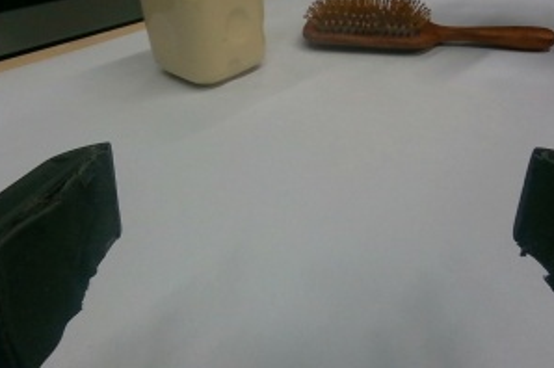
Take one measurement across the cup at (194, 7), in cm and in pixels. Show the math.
True span ≈ 10.2 cm
Opposite edges: (141, 12), (263, 1)
Span in pixels = √((263 − 141)² + (12 − 1)²) = 122 px
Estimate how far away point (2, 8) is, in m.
1.483
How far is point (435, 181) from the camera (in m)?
0.230
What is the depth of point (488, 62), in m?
0.365
